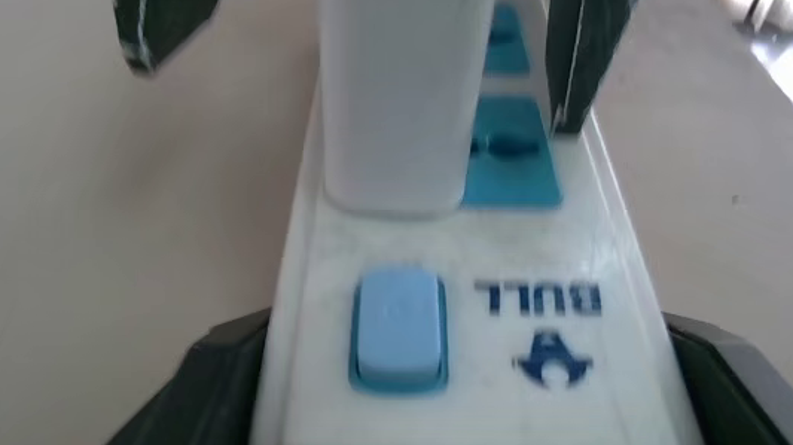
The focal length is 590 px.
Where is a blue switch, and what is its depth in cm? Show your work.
Location: (400, 344)
Edge pixels: (353, 329), (444, 329)
Span in pixels = 444 - 353 = 91 px
True span ~ 1.2 cm
Distance = focal length * true span / span in pixels = 590 * 1.2 / 91 = 7.8 cm
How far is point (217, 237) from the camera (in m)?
0.133
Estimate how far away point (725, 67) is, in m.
0.192
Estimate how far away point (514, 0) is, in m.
0.145
